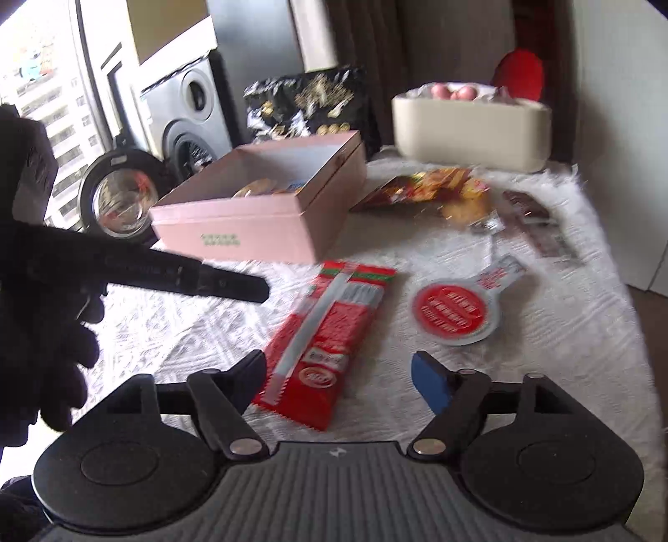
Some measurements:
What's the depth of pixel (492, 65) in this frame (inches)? About 22.9 in
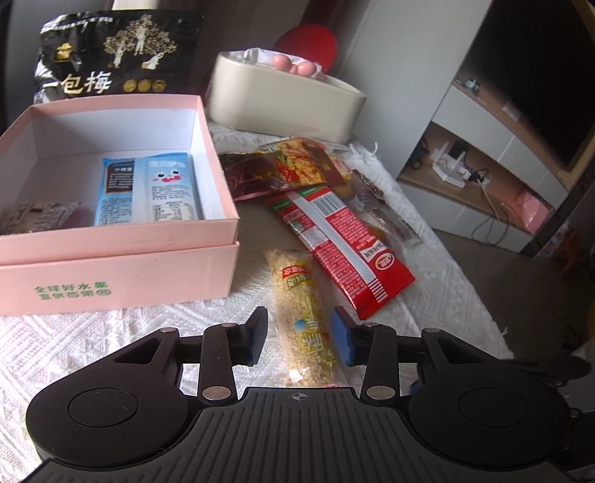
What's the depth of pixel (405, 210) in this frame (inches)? About 14.1 in
